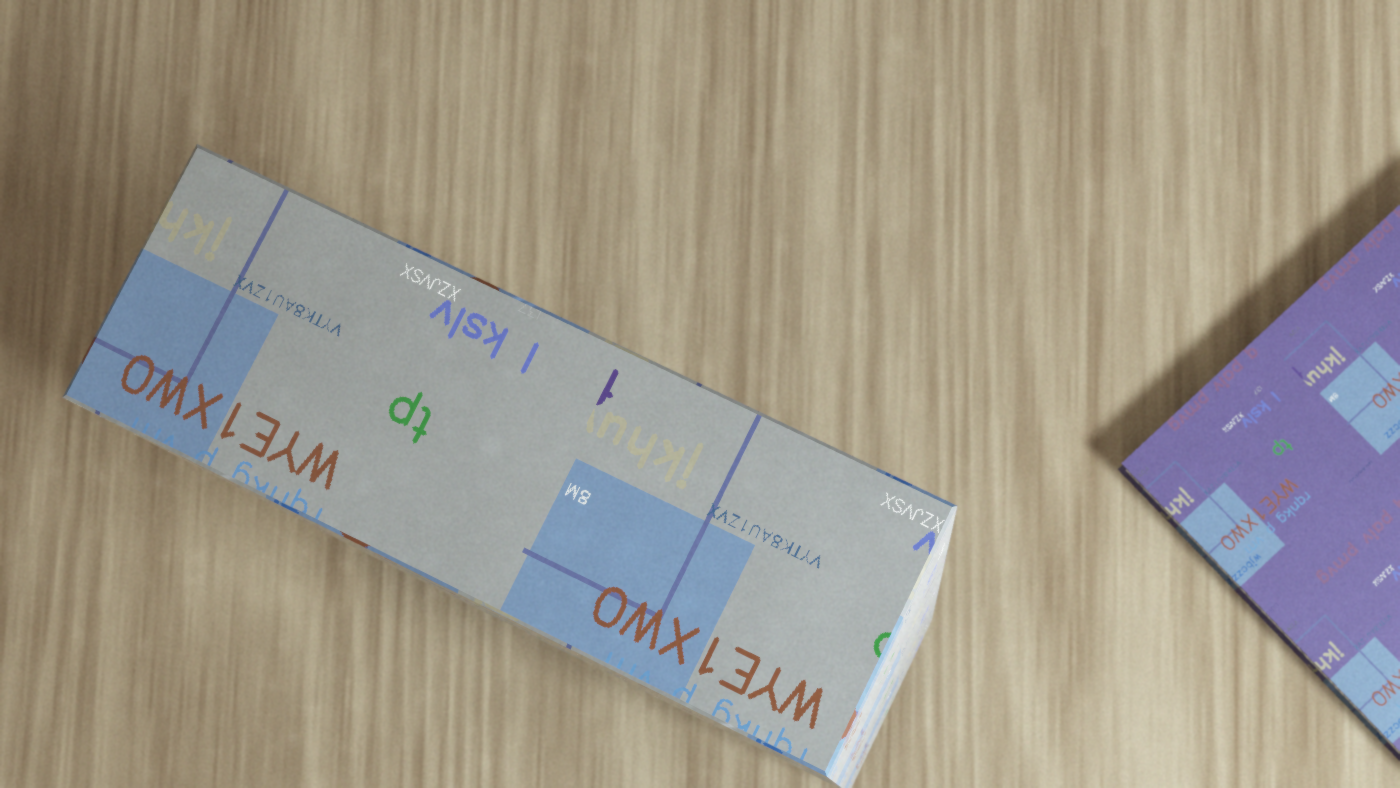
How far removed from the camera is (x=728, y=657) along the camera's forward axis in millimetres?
517

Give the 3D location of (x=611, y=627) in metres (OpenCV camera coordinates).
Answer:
(-0.018, 0.048, 0.520)

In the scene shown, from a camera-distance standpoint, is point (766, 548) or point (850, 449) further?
point (850, 449)

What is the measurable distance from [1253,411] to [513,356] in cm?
34.9

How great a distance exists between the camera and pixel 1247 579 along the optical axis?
0.80 m

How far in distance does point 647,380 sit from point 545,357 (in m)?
0.02

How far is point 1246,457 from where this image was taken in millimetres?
802

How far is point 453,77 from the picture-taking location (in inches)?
33.76

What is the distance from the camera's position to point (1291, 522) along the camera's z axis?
798mm

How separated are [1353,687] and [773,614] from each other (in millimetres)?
333

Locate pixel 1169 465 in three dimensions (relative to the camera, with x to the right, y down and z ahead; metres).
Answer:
(0.149, 0.023, 0.804)

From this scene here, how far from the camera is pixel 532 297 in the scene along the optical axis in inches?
33.18

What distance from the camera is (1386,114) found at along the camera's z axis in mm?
832

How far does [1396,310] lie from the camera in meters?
0.81

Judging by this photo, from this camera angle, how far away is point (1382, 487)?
79.8 cm

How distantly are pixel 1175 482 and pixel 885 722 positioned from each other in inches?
4.73

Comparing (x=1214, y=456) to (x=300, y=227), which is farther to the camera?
(x=1214, y=456)

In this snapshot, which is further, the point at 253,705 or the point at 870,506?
the point at 253,705

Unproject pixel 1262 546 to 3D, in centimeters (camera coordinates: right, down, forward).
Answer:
(17.8, 4.8, 79.7)

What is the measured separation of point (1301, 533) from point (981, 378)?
0.11 metres

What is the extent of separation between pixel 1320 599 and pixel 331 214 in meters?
0.39
